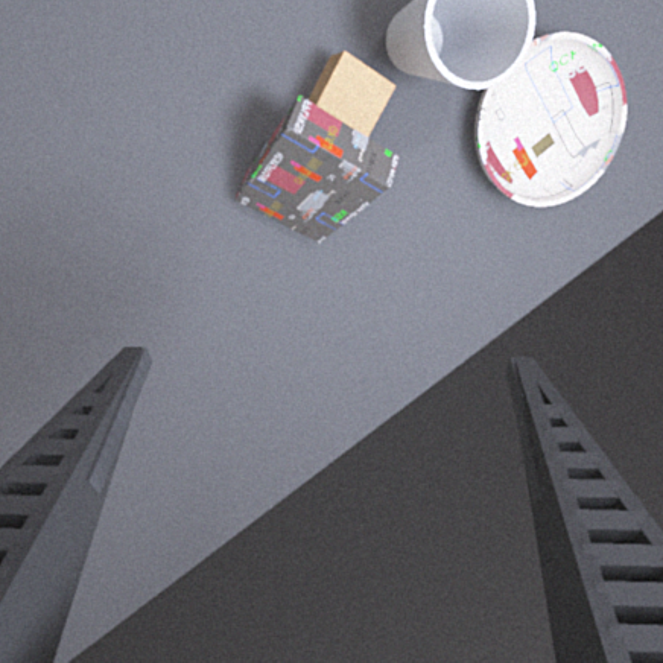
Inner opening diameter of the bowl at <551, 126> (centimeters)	12.3 centimetres
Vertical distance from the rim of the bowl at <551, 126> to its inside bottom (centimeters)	2.7 centimetres
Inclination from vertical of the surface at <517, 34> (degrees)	5 degrees
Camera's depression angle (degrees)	63 degrees
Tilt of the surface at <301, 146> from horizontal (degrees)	50 degrees
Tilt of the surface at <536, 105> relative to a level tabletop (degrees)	0 degrees
